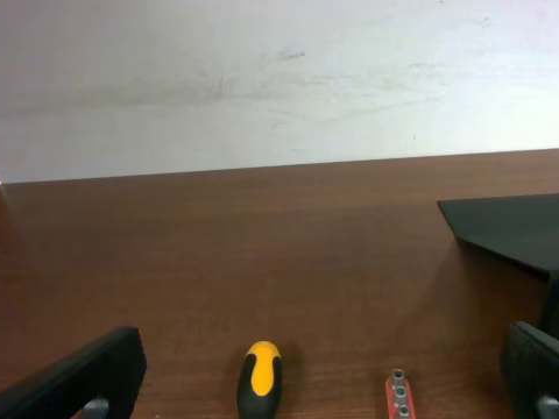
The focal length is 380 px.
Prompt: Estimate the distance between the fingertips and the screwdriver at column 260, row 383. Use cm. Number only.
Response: 17.3

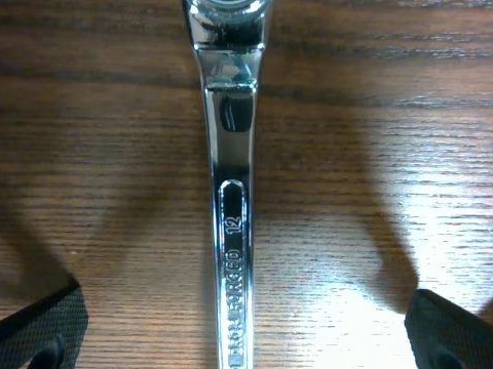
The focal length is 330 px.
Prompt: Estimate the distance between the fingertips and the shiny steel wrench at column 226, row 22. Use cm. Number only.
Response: 7.3

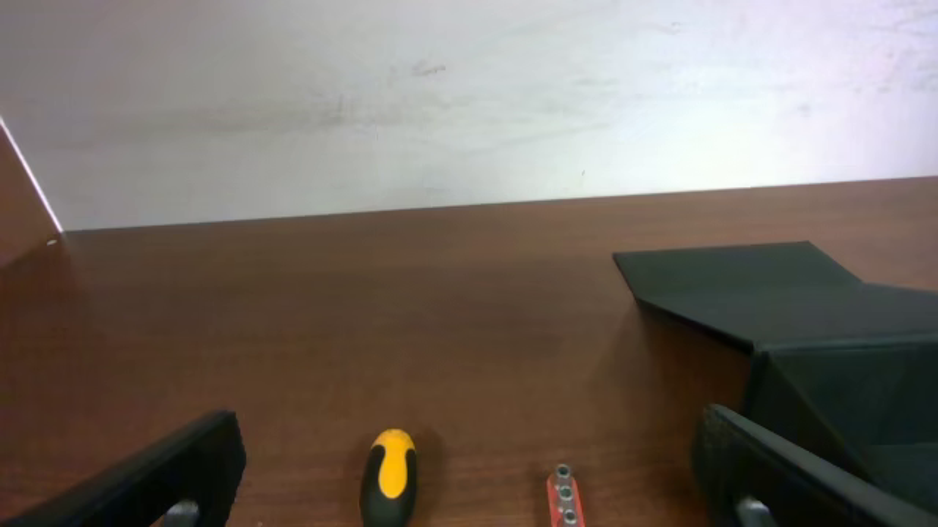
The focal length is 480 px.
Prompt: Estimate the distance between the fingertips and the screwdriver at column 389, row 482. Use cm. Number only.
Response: 17.3

